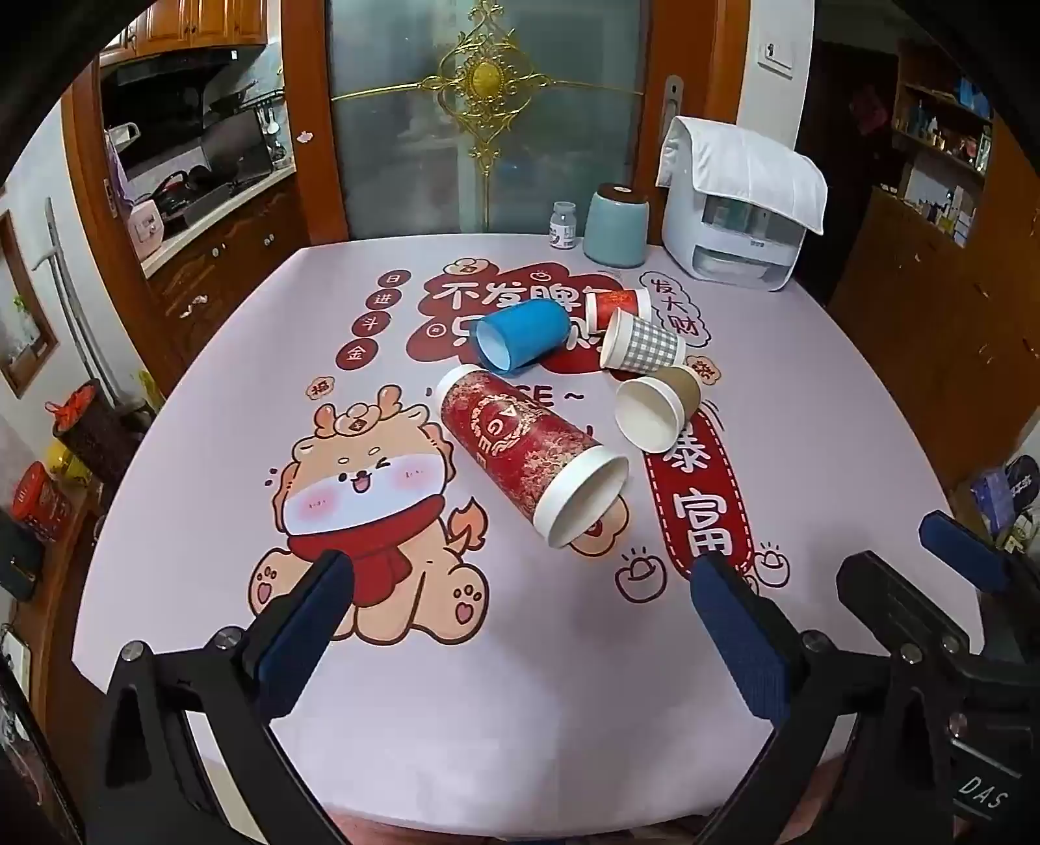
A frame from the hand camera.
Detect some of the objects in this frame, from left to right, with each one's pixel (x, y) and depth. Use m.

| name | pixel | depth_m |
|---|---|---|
| blue paper cup | [507, 340] | 0.409 |
| red paper cup | [558, 476] | 0.266 |
| small glass bottle | [563, 221] | 0.649 |
| red paper cup | [600, 306] | 0.463 |
| teal canister | [615, 233] | 0.598 |
| checkered paper cup | [631, 343] | 0.410 |
| brown paper cup | [652, 411] | 0.363 |
| white cloth | [731, 161] | 0.449 |
| white plastic storage box | [741, 205] | 0.533 |

